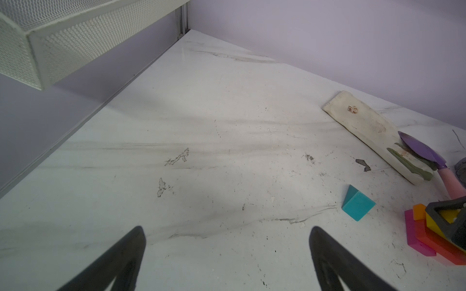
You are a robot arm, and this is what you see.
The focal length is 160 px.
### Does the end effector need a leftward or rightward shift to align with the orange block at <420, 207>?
right

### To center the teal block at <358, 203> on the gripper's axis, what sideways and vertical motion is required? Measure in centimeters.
21.8 right / 11.8 down

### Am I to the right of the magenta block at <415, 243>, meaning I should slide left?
No

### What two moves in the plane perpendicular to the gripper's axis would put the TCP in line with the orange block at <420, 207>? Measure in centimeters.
32.7 right / 12.8 down

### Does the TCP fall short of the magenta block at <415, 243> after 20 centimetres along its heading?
No

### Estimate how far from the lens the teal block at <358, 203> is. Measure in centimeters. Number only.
27.3

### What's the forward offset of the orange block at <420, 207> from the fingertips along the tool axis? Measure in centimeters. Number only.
13.8

